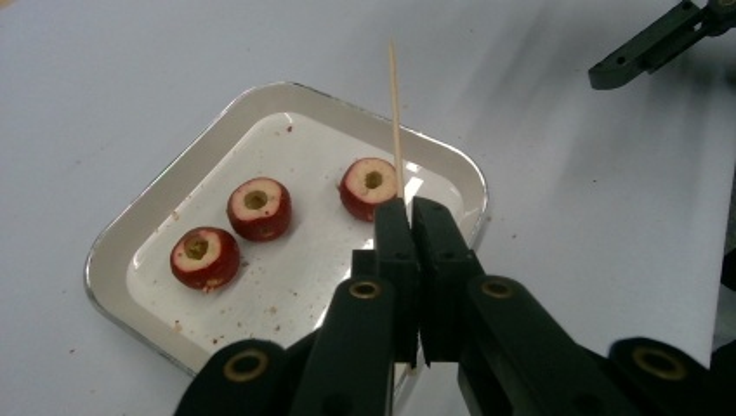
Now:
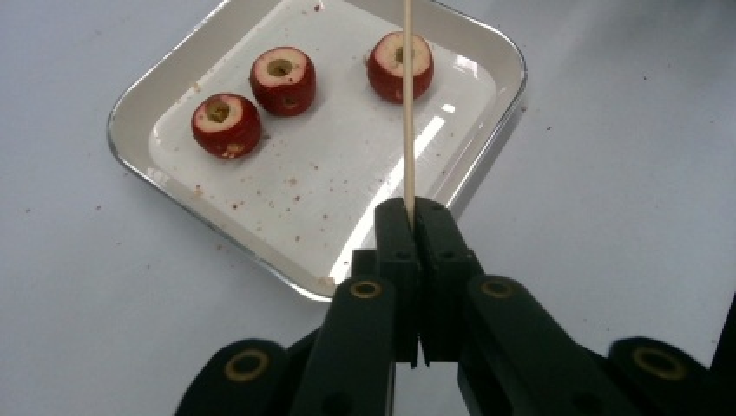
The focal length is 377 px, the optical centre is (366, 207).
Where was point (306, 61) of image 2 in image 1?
[281, 191]
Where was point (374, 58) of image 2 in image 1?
[344, 185]
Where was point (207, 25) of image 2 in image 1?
[185, 156]
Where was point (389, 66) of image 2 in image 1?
[360, 193]
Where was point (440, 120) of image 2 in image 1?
hidden
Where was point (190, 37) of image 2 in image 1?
[168, 170]
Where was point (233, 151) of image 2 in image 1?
[212, 285]
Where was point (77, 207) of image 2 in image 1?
[48, 352]
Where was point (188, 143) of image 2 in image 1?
[167, 275]
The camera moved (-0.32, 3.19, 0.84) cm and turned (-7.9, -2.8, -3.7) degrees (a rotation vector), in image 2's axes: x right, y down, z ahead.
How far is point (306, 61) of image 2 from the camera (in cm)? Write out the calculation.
Match in image 1: (281, 191)
Lens distortion: small
Corrected for the turn = (281, 191) rotated by (7.9, 2.8, 3.7) degrees = (302, 134)
Shift in y = 134 - 61 = 73 px
Pixels from centre = 134 - 207 = -73 px
Depth = (focal length · move down - pixels from centre · move ahead) / shift = (377 · 3.19 - (-73) · 0.84) / 73 = (1202.63 - (-61.32)) / 73 = 1263.95 / 73 = 17.3 cm
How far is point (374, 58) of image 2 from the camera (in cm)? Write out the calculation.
Match in image 1: (344, 185)
Lens distortion: small
Corrected for the turn = (344, 185) rotated by (7.9, 2.8, 3.7) degrees = (365, 131)
Shift in y = 131 - 58 = 73 px
Pixels from centre = 131 - 207 = -76 px
Depth = (focal length · move down - pixels from centre · move ahead) / shift = (377 · 3.19 - (-76) · 0.84) / 73 = (1202.63 - (-63.84)) / 73 = 1266.47 / 73 = 17.3 cm
